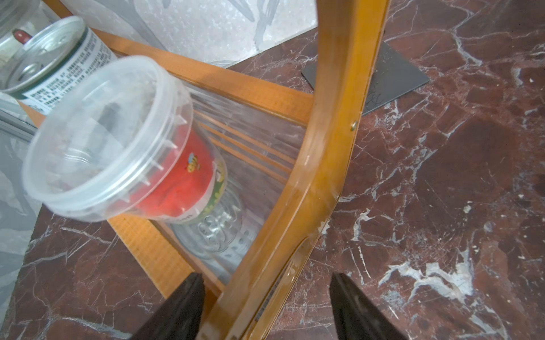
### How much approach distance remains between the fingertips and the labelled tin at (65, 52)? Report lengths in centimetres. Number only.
8.6

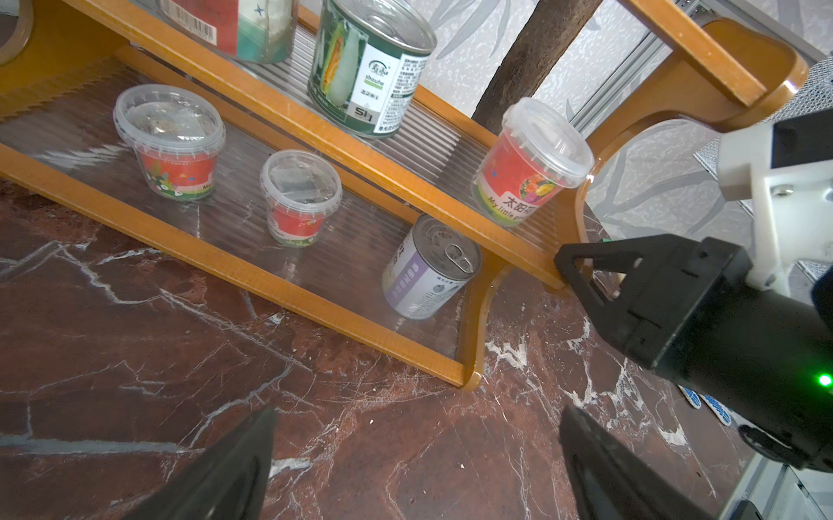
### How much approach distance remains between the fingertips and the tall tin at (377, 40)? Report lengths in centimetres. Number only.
13.9

